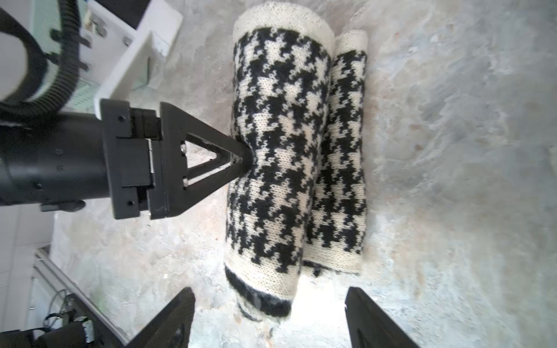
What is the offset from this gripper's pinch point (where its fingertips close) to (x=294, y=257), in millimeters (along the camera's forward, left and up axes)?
(65, -18, -7)

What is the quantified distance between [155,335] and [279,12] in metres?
0.21

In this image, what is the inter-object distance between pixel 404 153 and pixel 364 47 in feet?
0.34

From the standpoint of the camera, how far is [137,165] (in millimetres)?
121

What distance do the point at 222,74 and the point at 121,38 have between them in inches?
5.71

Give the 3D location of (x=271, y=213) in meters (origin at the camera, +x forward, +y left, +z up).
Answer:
(0.157, 0.000, -0.023)

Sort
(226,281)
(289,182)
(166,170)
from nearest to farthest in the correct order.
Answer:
(166,170)
(289,182)
(226,281)

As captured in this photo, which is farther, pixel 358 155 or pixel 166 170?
pixel 358 155

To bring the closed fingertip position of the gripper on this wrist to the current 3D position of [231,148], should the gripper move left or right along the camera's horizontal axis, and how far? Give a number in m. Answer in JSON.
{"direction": "left", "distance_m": 0.032}

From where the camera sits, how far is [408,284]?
0.17 meters

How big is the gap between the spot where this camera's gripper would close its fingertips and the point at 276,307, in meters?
0.07

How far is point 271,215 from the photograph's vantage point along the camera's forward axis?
0.16 meters

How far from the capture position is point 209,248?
27.2 cm

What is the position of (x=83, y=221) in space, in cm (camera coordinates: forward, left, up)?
(43.7, 42.2, -8.2)

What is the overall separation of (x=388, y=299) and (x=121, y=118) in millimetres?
246

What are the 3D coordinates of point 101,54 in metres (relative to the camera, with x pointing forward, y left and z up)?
(0.143, 0.124, 0.088)

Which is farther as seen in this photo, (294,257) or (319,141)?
(319,141)

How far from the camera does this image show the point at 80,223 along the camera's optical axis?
44.2 centimetres

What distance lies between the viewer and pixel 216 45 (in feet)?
0.95

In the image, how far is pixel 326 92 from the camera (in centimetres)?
18.1

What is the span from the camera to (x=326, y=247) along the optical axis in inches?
7.49

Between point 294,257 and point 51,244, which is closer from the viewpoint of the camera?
point 294,257

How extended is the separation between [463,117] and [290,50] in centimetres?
15.2

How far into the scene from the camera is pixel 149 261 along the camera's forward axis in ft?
1.07

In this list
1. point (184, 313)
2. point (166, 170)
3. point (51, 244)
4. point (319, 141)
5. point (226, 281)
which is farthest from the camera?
point (51, 244)

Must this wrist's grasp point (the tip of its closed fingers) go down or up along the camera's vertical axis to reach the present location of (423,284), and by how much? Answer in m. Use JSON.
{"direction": "down", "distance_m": 0.031}

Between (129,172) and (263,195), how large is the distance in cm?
9.1
